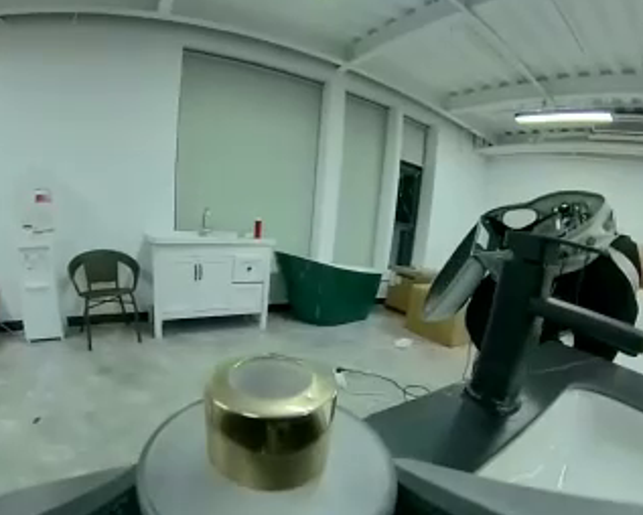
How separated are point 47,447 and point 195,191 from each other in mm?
2352

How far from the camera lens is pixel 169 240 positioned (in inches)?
81.57

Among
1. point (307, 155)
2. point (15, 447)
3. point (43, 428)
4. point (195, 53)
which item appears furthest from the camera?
point (307, 155)

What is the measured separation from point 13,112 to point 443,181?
503.6cm

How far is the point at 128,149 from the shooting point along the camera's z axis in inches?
89.06

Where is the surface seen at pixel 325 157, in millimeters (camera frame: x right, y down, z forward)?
(58, -1094, 3371)

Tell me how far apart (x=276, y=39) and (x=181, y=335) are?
2.827 meters

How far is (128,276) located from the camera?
2266 mm

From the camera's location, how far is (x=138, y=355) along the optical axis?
1.771 m

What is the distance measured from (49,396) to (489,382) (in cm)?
188.3

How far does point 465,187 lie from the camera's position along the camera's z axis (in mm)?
4878

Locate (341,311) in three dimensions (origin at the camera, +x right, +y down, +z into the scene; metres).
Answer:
(0.209, 0.529, 3.033)

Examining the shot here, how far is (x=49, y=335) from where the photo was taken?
170.2 centimetres

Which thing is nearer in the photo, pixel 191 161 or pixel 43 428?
pixel 43 428

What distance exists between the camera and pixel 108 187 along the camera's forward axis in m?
2.190

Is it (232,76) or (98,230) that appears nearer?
(98,230)

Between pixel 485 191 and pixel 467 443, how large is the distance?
576.1cm

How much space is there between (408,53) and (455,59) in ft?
1.659

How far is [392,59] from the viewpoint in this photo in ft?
10.794

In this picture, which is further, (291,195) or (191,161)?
(291,195)

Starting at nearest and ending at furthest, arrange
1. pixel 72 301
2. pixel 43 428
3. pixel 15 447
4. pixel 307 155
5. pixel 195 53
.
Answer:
pixel 15 447, pixel 43 428, pixel 72 301, pixel 195 53, pixel 307 155

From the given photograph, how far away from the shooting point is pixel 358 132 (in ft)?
12.199

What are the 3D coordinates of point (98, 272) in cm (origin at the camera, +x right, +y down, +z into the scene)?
(-174.2, 5.9, 203.3)
